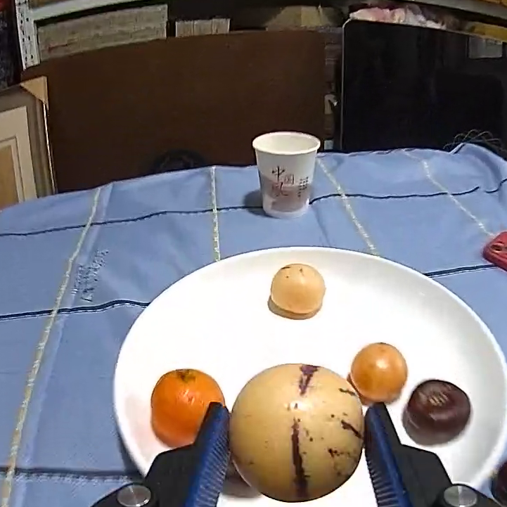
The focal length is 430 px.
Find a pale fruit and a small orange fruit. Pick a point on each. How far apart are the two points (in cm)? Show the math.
Pale fruit: at (297, 290), depth ≈ 32.8 cm
Small orange fruit: at (377, 371), depth ≈ 26.8 cm
Gap in the image plane ≈ 7.4 cm
Depth gap = 32.8 - 26.8 = 6.0 cm
Total distance = √(gap in the image plane² + depth gap²) = √(7.4² + 6.0²) = 9.5 cm
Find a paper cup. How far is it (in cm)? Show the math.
Pixel: (286, 173)
Edges: (258, 177), (314, 168)
Size in pixels = √((314 - 258)² + (177 - 168)²) = 57 px
Physical size ≈ 6.0 cm
Distance from the camera = focal length × physical size / size in pixels = 430 × 6.0 / 57 = 45.3 cm
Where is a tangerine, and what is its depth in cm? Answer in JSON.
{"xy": [184, 405], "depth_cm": 23.0}
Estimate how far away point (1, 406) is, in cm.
26.5
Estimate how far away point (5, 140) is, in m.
0.949
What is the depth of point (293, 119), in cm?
120.1
